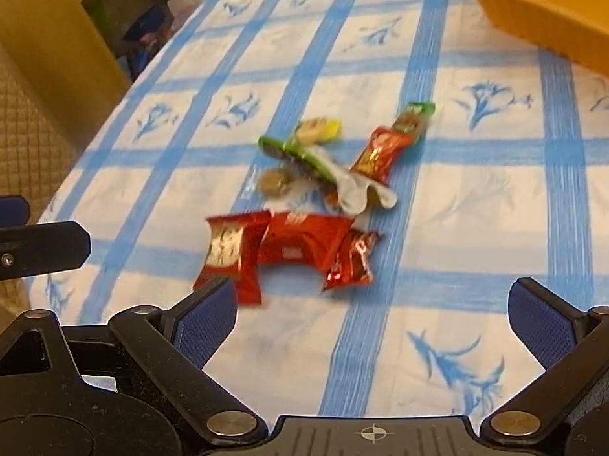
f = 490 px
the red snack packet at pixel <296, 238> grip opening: 34 millimeters
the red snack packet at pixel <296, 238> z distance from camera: 308 millimeters
